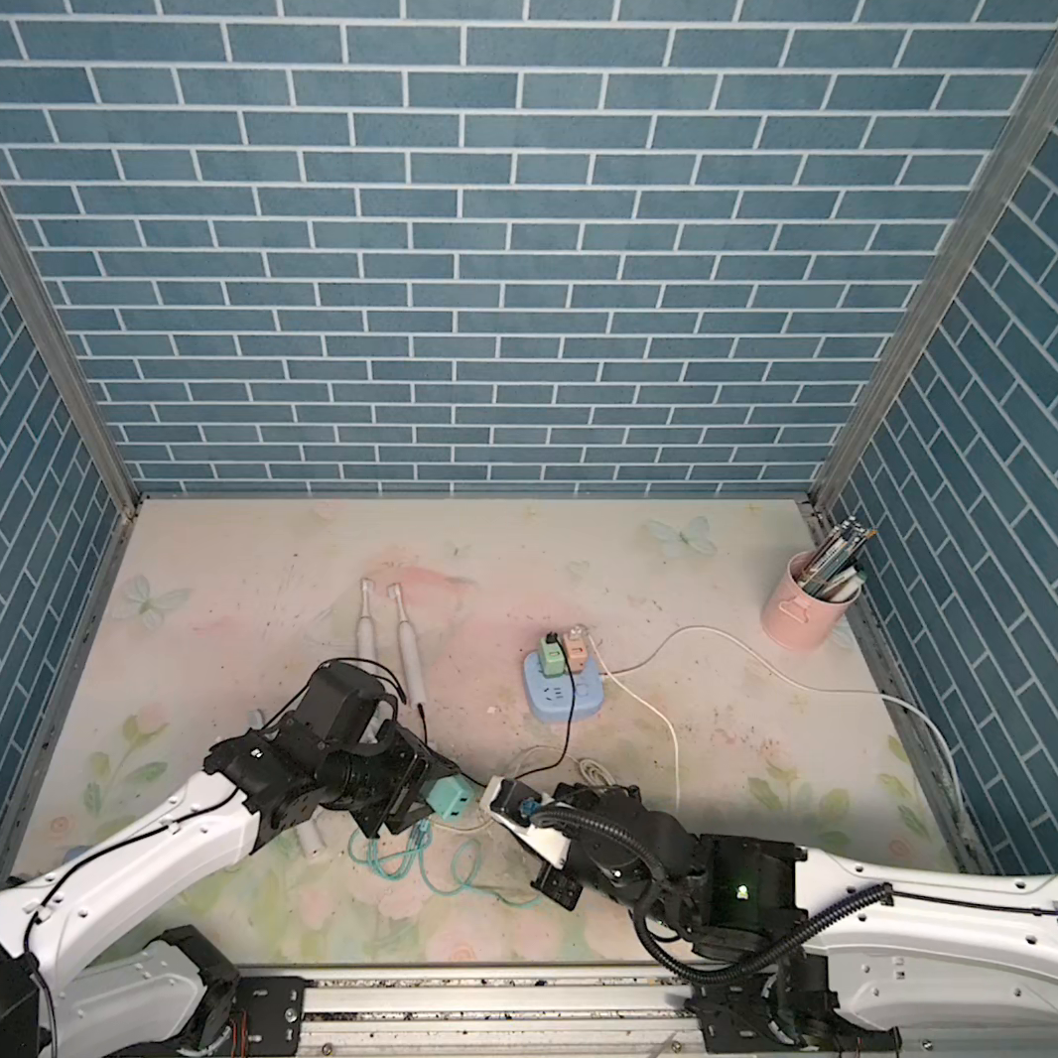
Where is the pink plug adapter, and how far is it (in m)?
(577, 638), 0.961 m
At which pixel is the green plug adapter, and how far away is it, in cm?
(552, 663), 94.9 cm
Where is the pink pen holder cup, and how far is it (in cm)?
(811, 593), 100.1 cm
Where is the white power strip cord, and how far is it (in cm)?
(776, 662), 103.6 cm
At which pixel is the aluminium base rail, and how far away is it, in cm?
(554, 1045), 74.2 cm
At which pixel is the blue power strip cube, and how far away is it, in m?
(549, 697), 0.966 m
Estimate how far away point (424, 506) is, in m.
1.232
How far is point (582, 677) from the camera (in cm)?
98.1
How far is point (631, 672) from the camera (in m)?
1.008
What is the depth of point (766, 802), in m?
0.909
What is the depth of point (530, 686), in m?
0.976
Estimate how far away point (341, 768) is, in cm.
66.5
